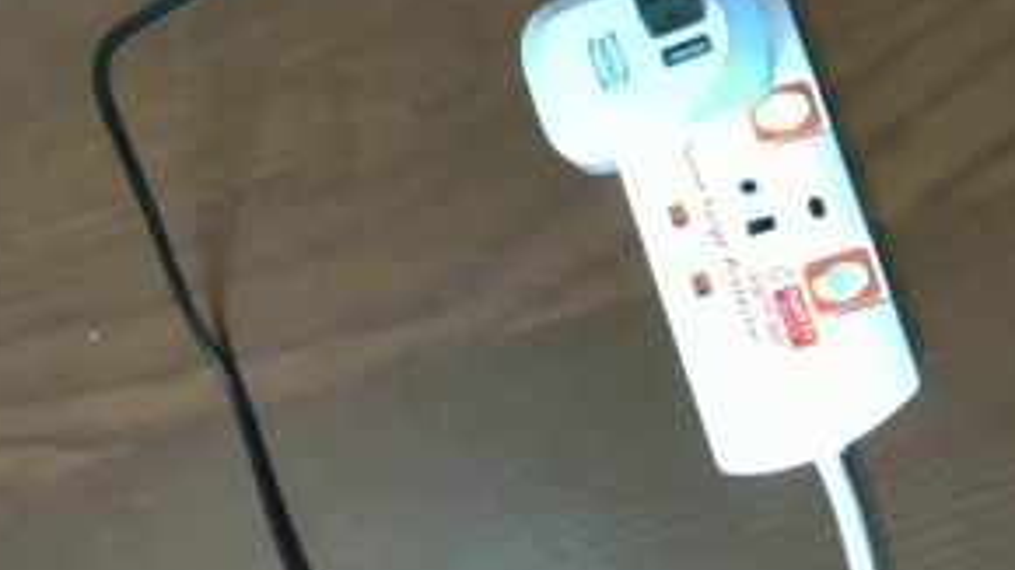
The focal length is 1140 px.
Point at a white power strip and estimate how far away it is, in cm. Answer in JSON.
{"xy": [687, 110], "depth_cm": 31.5}
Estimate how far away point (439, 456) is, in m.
0.384
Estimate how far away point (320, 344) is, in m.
0.394
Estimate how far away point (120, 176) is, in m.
0.412
